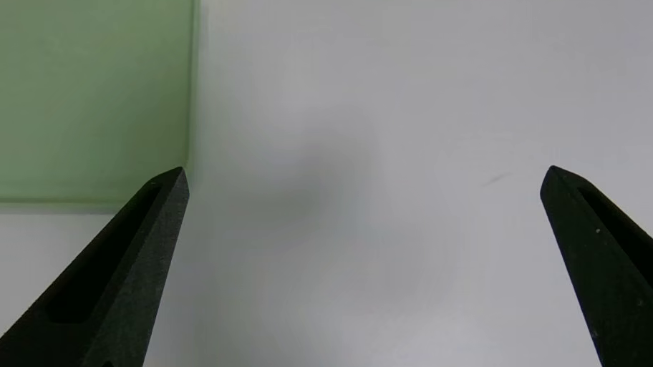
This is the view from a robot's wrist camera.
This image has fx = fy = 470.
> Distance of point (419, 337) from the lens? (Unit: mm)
289 mm
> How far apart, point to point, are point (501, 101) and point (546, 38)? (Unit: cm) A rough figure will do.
6 cm
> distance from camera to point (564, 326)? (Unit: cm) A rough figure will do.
29 cm
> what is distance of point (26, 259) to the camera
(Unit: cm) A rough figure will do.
29 cm
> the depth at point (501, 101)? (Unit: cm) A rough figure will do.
32 cm
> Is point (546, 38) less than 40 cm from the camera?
Yes
